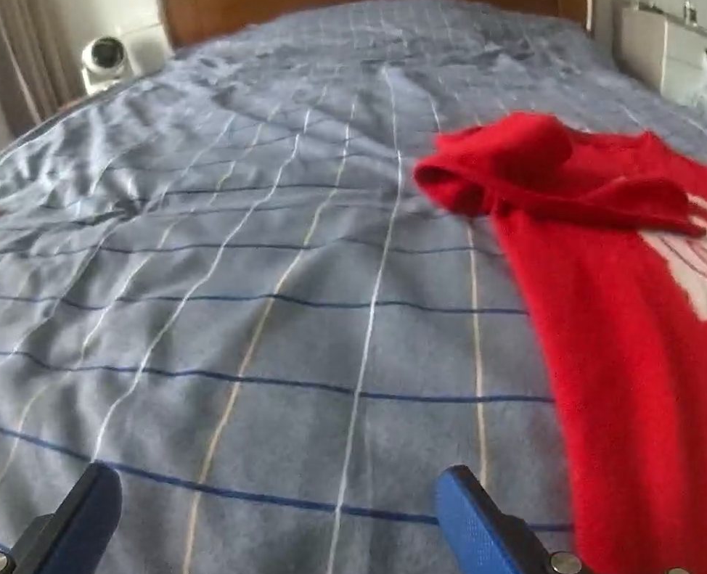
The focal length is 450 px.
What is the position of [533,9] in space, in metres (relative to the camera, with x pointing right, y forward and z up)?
(0.742, 1.401, 1.092)

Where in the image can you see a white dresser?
[673,43]

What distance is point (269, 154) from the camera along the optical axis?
1.251ft

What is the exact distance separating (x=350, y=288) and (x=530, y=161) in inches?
6.81

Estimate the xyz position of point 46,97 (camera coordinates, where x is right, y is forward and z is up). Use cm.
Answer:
(-141.0, 165.6, 99.1)

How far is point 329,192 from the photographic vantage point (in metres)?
0.310

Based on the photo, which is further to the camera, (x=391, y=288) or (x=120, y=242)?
(x=120, y=242)

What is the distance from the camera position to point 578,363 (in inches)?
6.52

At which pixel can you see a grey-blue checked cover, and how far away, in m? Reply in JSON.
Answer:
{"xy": [208, 305], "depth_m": 0.208}

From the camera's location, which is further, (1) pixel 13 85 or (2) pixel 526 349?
(1) pixel 13 85

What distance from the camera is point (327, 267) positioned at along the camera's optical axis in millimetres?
228

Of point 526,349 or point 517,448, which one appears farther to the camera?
point 526,349

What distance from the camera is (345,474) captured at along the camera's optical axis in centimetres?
13.8

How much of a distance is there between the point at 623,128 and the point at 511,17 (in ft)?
3.561

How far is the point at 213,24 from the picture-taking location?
1.561 m

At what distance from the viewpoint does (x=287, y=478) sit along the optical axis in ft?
0.447

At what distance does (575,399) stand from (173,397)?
0.157 m

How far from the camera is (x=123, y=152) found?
1.402 feet

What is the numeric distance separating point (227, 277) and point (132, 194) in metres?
0.185

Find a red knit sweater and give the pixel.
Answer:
[702, 377]
